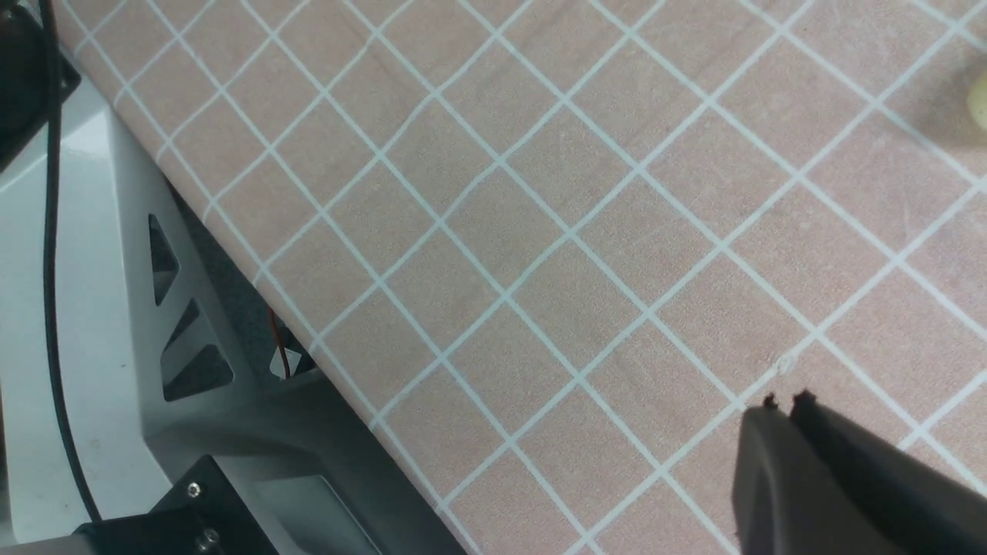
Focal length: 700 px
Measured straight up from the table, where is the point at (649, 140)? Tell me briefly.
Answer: Measured up from the table, the point at (649, 140) is at 0 millimetres.
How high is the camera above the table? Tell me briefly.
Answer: The camera is 288 millimetres above the table.
